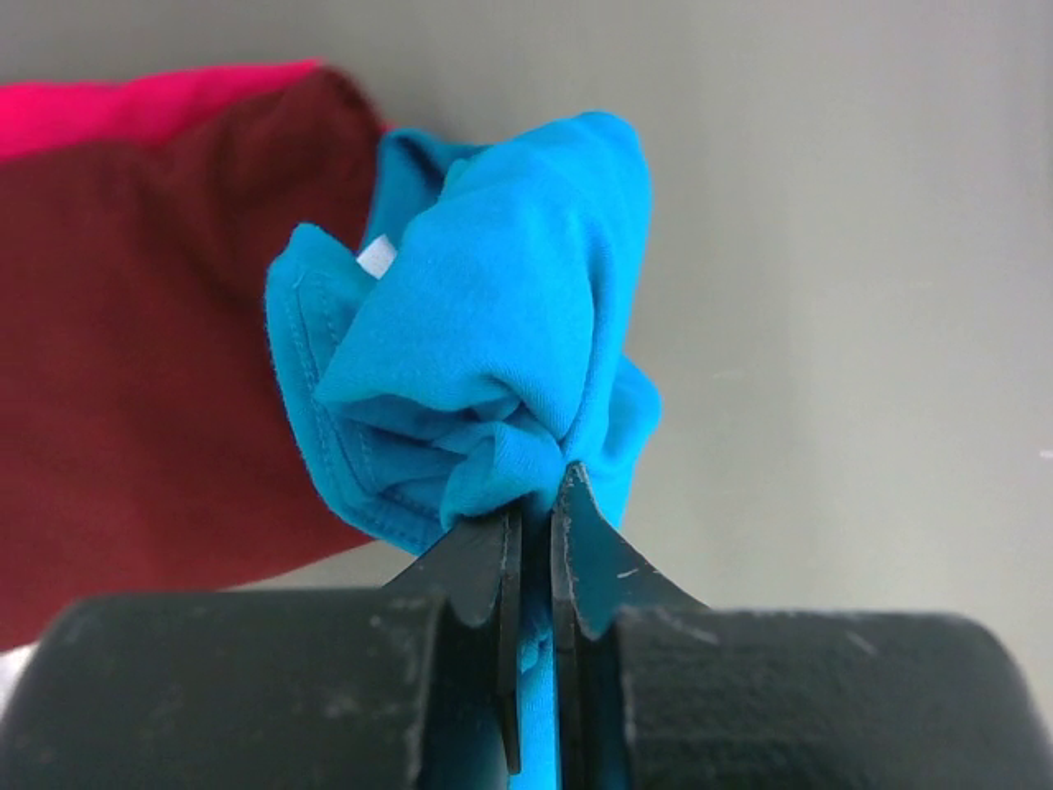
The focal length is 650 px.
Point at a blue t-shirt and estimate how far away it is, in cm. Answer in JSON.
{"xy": [496, 346], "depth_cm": 11.1}
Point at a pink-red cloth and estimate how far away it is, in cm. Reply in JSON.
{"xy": [150, 102], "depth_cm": 26.7}
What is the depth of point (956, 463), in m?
0.417
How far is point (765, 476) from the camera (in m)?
0.388
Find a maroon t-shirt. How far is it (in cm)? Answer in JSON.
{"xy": [150, 346], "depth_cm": 26.1}
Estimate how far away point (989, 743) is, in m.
0.029
